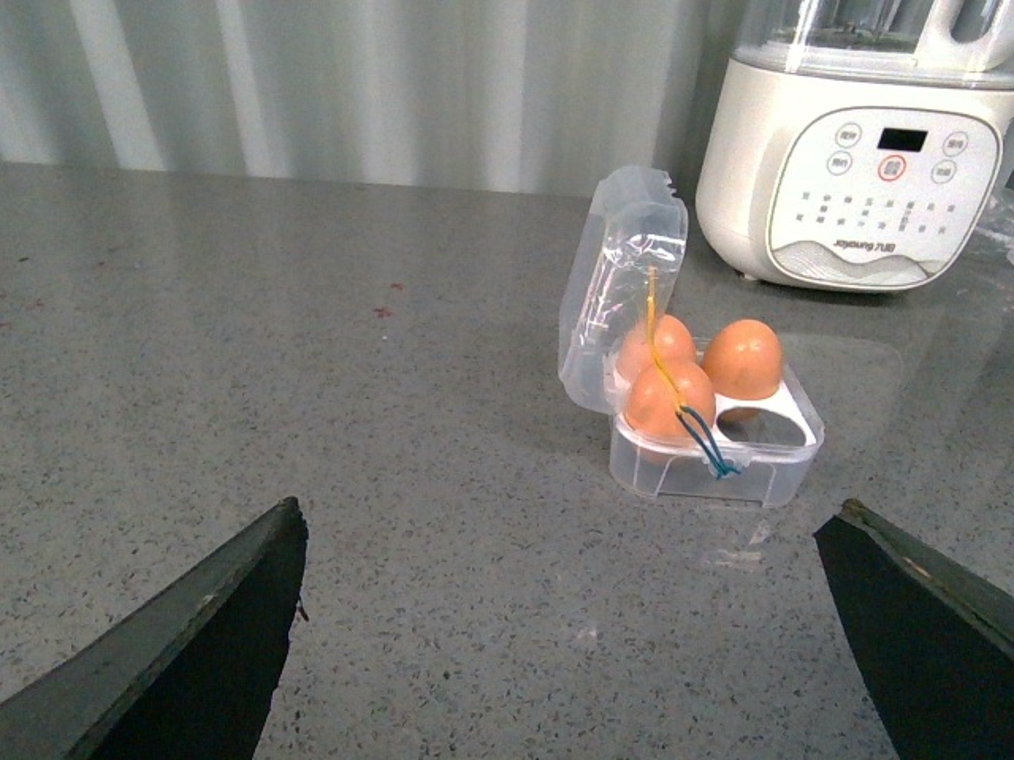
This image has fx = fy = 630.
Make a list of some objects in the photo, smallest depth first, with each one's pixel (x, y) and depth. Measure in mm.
- clear plastic egg carton: [634, 230], 250 mm
- brown egg: [650, 409], 291 mm
- brown egg: [743, 361], 319 mm
- brown egg: [672, 339], 320 mm
- white blender: [854, 144], 443 mm

